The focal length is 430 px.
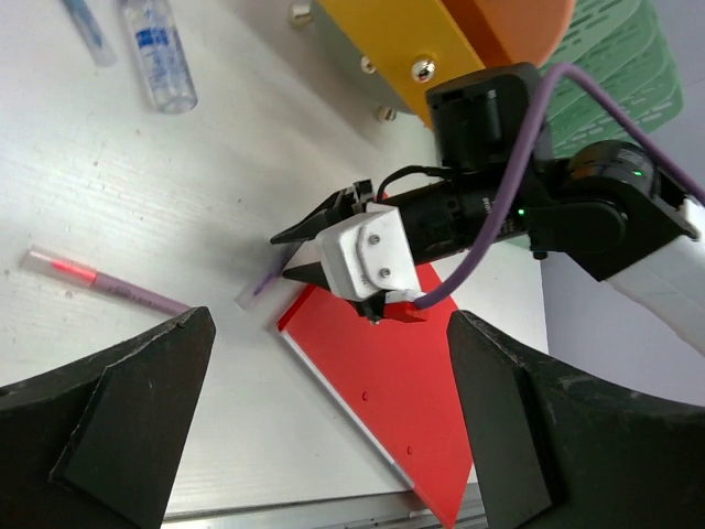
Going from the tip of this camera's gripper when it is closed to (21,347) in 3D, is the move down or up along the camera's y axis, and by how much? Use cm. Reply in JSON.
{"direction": "down", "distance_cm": 3.0}

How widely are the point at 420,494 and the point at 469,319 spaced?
0.39m

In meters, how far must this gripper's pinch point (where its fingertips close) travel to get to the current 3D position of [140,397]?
0.07

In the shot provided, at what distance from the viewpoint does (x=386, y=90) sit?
1.632 ft

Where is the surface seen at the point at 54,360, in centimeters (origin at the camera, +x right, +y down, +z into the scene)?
(-17.8, 5.7, 26.2)

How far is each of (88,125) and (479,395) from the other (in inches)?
12.44

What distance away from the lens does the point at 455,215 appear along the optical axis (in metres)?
0.30

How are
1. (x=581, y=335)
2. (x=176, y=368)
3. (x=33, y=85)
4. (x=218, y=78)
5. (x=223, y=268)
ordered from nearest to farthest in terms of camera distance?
(x=176, y=368), (x=33, y=85), (x=223, y=268), (x=218, y=78), (x=581, y=335)

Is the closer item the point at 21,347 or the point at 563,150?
the point at 21,347

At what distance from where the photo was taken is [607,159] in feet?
0.85

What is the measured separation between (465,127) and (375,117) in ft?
0.96

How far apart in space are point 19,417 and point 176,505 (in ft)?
0.92

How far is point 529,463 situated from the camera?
0.276 ft

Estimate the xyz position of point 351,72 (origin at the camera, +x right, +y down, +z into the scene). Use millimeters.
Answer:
(9, -223, 489)

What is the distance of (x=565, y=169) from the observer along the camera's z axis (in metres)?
0.27

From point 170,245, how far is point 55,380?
10.22 inches

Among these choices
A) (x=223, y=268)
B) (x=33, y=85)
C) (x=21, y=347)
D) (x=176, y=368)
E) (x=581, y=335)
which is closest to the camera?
(x=176, y=368)

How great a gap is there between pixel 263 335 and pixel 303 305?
0.04m

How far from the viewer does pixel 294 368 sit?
387 millimetres

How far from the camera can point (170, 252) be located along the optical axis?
1.071ft

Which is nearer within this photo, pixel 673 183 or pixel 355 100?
pixel 673 183

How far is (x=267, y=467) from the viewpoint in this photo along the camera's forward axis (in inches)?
13.76

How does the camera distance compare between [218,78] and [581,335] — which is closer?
[218,78]

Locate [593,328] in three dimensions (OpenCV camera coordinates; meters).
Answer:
(0.473, 0.114, 0.814)

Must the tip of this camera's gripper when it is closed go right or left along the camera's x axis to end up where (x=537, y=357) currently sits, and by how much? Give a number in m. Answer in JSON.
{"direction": "right", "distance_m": 0.049}

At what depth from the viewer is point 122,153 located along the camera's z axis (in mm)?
315

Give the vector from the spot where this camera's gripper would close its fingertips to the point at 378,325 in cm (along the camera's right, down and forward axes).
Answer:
(4.2, 4.4, 31.3)
